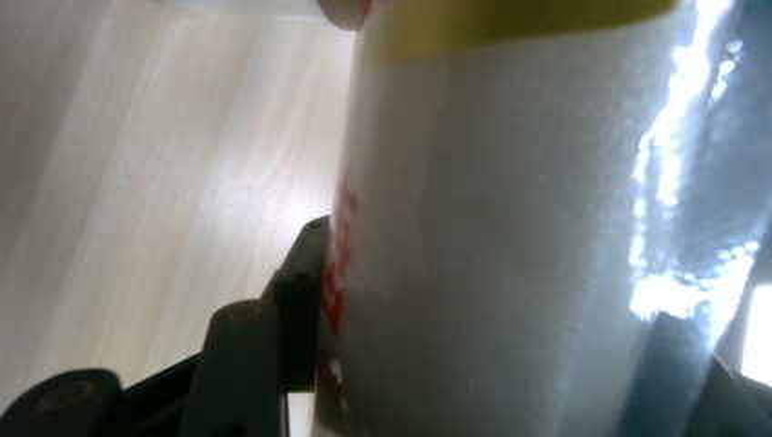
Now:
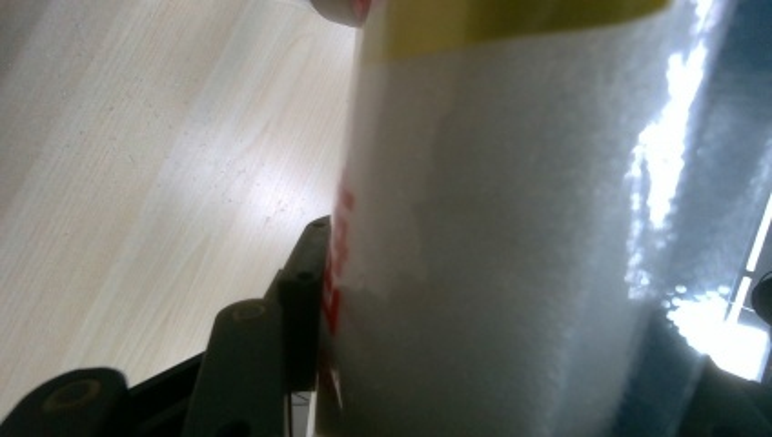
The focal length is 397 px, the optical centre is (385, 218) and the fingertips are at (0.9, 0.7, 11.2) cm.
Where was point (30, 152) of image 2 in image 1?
[86, 199]
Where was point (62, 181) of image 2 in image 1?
[116, 222]
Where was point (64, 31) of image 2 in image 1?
[103, 83]
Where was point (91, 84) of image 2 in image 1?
[131, 128]
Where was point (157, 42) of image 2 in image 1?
[184, 80]
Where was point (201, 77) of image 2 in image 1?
[226, 107]
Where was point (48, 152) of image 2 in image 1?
[101, 197]
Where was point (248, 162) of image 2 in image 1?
[278, 184]
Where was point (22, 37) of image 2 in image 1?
[69, 94]
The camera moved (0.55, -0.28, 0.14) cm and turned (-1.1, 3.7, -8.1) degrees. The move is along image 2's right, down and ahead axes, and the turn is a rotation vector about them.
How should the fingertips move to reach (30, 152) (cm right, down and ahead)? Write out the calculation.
In image 1: (86, 199)
Lens distortion: small
With the camera's turn undone = (86, 199) rotated by (1.1, -3.7, 8.1) degrees = (50, 144)
Parallax in x = 50 - 30 = 20 px
Pixels from centre = 50 - 385 = -335 px
Depth = (focal length * move right - pixels from centre * move ahead) / parallax = (397 * 0.55 - (-335) * 0.14) / 20 = (218.35 - (-46.9)) / 20 = 265.25 / 20 = 13.3 cm
Right of the camera = (x - centre x) * depth / focal length = (30 - 385) * 13.3 / 397 = -11.9 cm
Down from the camera = (y - centre y) * depth / focal length = (152 - 218) * 13.3 / 397 = -2.2 cm
From the fingertips = (right, down, depth) - fingertips = (-11.9, -2.2, 13.3) - (0.9, 0.7, 11.2) = (-12.8, -2.9, 2.1) cm
Between the fingers? no
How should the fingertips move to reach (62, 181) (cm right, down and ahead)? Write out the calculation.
In image 1: (116, 222)
Lens distortion: small
With the camera's turn undone = (116, 222) rotated by (1.1, -3.7, 8.1) degrees = (79, 173)
Parallax in x = 79 - 62 = 17 px
Pixels from centre = 79 - 385 = -306 px
Depth = (focal length * move right - pixels from centre * move ahead) / parallax = (397 * 0.55 - (-306) * 0.14) / 17 = (218.35 - (-42.84)) / 17 = 261.19 / 17 = 15.4 cm
Right of the camera = (x - centre x) * depth / focal length = (62 - 385) * 15.4 / 397 = -12.5 cm
Down from the camera = (y - centre y) * depth / focal length = (181 - 218) * 15.4 / 397 = -1.4 cm
From the fingertips = (right, down, depth) - fingertips = (-12.5, -1.4, 15.4) - (0.9, 0.7, 11.2) = (-13.4, -2.1, 4.2) cm
Between the fingers? no
